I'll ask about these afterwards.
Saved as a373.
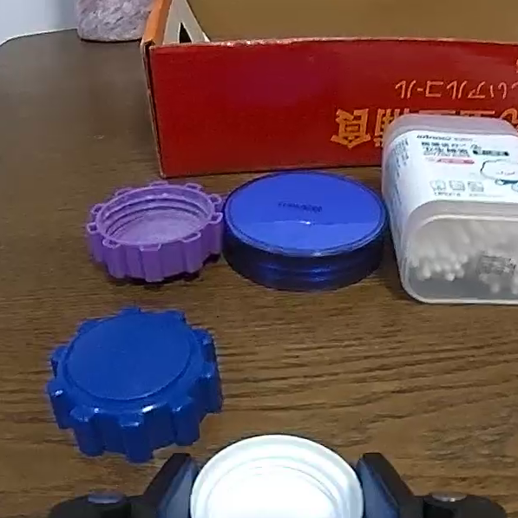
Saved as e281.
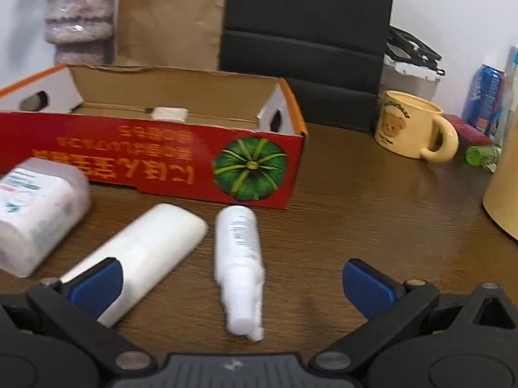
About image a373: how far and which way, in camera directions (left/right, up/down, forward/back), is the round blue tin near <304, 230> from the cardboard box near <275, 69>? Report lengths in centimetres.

right by 1.2 / down by 8.2 / back by 4.4

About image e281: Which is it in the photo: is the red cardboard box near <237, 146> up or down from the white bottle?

up

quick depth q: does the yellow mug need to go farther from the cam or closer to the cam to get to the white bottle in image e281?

closer

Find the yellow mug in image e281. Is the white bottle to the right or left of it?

left

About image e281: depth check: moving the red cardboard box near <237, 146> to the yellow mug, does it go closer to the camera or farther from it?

farther

